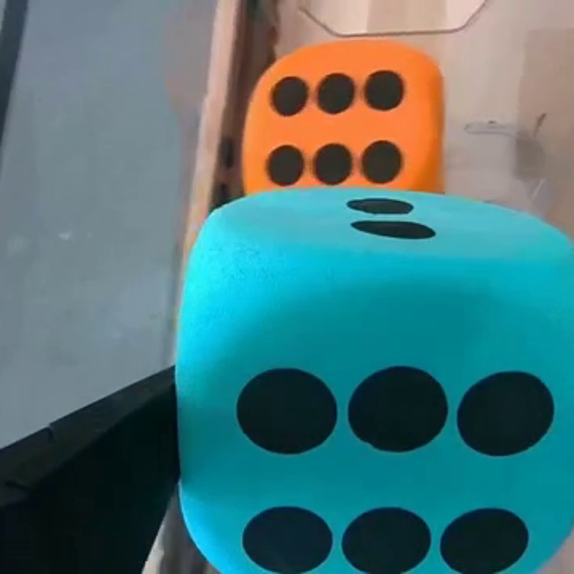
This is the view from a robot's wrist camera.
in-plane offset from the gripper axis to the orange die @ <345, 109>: 0.9 cm to the left / 5.4 cm up
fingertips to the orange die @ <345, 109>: 12.8 cm
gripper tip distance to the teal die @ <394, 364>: 2.7 cm
